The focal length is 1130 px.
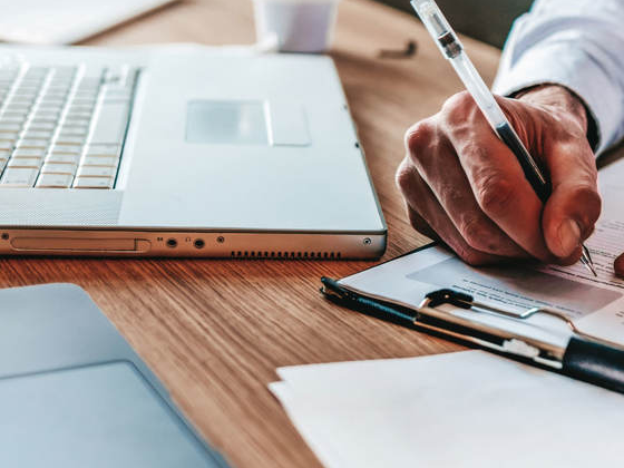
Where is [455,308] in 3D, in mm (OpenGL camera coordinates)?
(78, -41, -616)

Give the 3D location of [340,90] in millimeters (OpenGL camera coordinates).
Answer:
(25, 124, -984)

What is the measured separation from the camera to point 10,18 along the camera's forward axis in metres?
1.20

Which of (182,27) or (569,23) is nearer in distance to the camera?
(569,23)

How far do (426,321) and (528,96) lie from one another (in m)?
0.32

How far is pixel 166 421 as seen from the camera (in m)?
0.51

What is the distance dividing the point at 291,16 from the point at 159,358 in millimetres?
623

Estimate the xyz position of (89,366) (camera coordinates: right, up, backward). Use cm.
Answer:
(-11, -6, -56)

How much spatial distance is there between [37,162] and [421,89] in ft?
1.42

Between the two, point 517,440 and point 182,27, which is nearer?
point 517,440

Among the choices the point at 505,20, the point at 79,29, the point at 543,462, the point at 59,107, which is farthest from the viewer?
the point at 505,20

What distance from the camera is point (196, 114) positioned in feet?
2.92

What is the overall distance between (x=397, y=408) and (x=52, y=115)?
435 millimetres

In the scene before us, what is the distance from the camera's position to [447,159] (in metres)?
0.70

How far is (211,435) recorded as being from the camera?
1.71 feet

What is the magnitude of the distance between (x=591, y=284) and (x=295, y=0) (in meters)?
0.58

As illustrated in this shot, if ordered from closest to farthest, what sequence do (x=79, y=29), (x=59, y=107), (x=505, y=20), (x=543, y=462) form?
(x=543, y=462)
(x=59, y=107)
(x=79, y=29)
(x=505, y=20)

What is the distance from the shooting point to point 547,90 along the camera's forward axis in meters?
0.88

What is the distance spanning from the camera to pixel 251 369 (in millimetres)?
583

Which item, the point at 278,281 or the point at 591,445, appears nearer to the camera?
the point at 591,445

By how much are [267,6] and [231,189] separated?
1.47 feet

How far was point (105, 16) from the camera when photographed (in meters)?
1.22

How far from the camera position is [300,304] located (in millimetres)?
657
